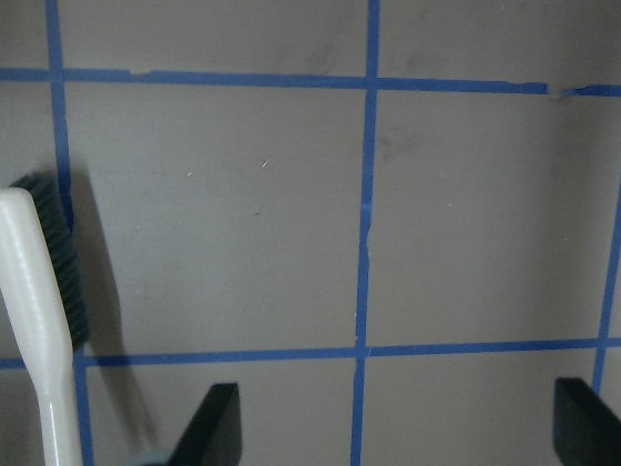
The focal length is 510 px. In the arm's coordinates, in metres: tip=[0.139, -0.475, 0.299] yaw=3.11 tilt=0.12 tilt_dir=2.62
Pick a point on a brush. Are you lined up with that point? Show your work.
Brush: pixel (33, 307)
Spot straight below the gripper: (334, 221)
Error right in the image ≈ -0.231 m
Error up in the image ≈ -0.048 m
Image right, in the arm's axes = (cos(yaw), sin(yaw)) = (cos(3.11), sin(3.11)) = (-1.000, 0.032)
Image up, in the arm's axes = (-sin(yaw), cos(yaw)) = (-0.032, -1.000)
Move = error right · image right + error up · image up = -0.231 · (-1.000, 0.032) + (-0.048) · (-0.032, -1.000) = (0.233, 0.041) m
Goal = tip + move = (0.139, -0.475) + (0.233, 0.041) = (0.372, -0.434) m
Length of the move = √(0.233² + 0.041²) = 0.237 m
Lined up (within 0.02 m)? 0.237 ≥ 0.02, so no
